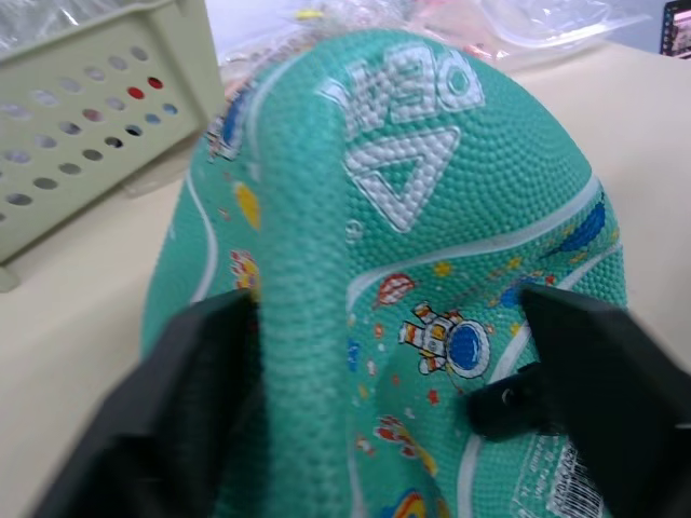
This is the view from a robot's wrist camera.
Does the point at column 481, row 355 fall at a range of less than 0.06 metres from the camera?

no

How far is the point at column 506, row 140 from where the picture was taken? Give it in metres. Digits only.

0.101

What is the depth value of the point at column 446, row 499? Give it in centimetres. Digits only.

10.9

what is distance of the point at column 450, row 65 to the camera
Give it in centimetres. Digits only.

9.2

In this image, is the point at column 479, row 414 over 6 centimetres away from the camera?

yes

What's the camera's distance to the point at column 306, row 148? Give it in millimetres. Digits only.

66

